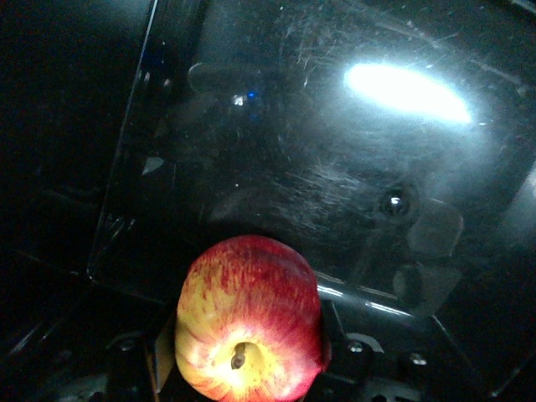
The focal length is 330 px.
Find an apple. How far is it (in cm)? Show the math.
Pixel: (249, 318)
Opposite edges: (176, 318), (321, 318)
Span in the image = 321 − 176 = 145 px
Actual span ≈ 6.1 cm
Distance = focal length × actual span / span in the image = 330 × 6.1 / 145 = 13.9 cm
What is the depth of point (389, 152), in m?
0.17
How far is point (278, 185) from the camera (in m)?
0.17
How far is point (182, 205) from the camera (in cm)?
17.4
